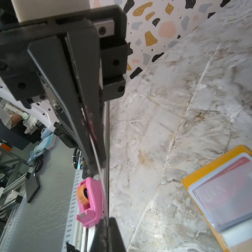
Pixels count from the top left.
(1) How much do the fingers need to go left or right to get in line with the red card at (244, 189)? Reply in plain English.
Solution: Lining my fingers up with the red card at (244, 189) takes a sideways move of 17.8 centimetres right.
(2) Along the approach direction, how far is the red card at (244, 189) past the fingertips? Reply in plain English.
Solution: Ignoring sideways offset, the red card at (244, 189) is ahead of the fingertips along the tool axis by 8.6 centimetres.
